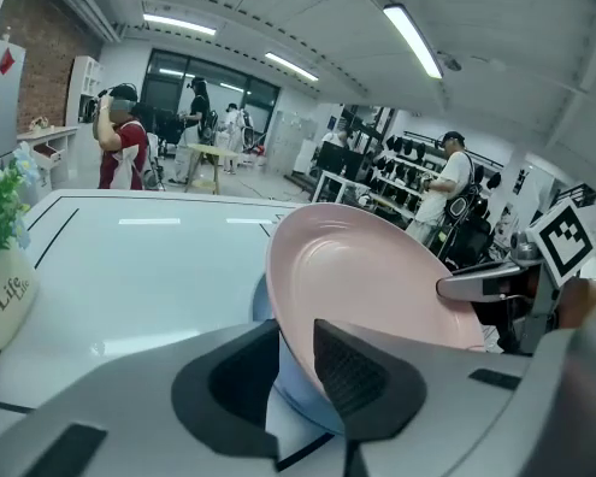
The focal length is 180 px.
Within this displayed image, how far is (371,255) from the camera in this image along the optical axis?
0.576 feet

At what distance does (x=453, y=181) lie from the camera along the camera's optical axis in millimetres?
1255

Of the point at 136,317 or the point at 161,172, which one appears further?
the point at 161,172

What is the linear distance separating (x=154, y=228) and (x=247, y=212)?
0.232 meters

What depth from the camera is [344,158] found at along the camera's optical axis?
2.847 metres

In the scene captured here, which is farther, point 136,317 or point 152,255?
point 152,255

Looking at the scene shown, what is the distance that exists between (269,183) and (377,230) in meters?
4.113

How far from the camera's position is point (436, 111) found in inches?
105.44

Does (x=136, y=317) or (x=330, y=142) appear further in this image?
(x=330, y=142)

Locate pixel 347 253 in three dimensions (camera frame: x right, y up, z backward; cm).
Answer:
(4.6, -1.4, -16.7)

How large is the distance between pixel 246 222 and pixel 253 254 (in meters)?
0.125

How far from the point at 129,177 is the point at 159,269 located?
4.355ft

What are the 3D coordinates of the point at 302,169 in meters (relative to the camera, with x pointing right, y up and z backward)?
(0.158, 2.192, -5.521)

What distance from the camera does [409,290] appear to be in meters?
0.164

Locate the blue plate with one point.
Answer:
(294,400)

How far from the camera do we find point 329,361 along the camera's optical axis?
3.27 inches

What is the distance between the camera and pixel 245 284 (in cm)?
26.3

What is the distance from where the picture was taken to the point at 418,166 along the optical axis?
2.584 metres
